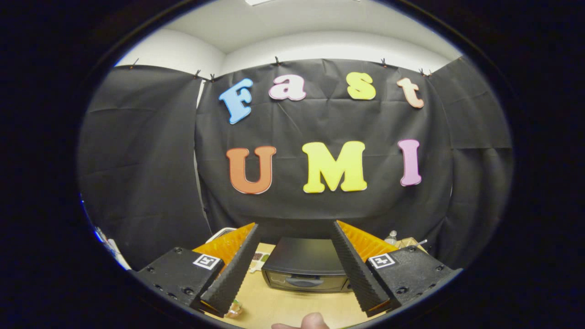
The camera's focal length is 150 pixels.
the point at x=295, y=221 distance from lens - 75.4 centimetres
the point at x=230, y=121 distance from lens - 78.5 centimetres
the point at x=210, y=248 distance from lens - 7.8 centimetres
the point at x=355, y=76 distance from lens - 66.7 centimetres
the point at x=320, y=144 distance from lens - 75.1 centimetres
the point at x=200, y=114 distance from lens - 74.7 centimetres
